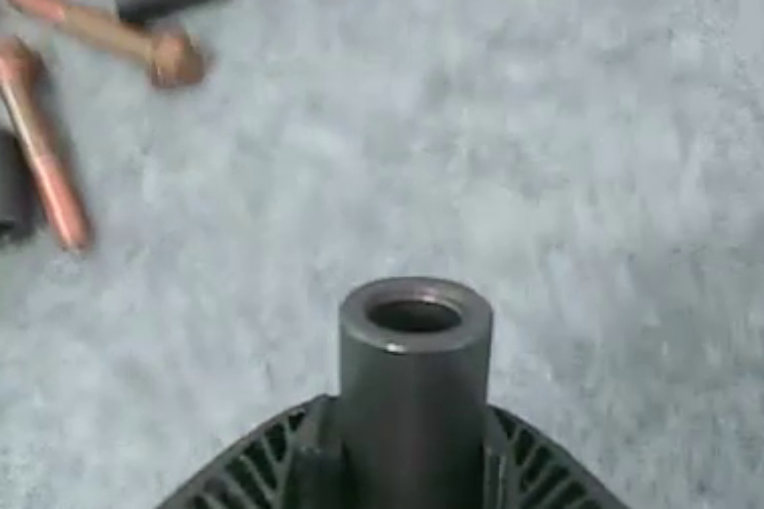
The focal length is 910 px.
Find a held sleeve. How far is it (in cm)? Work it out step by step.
Location: (413, 400)
Opposite edges: (340, 429), (484, 429)
Size in pixels = 484 - 340 = 144 px
True size ≈ 1.9 cm
Distance = focal length × true size / size in pixels = 910 × 1.9 / 144 = 12.0 cm
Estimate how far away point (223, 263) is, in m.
0.275
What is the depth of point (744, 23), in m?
0.300
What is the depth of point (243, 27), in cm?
30.6
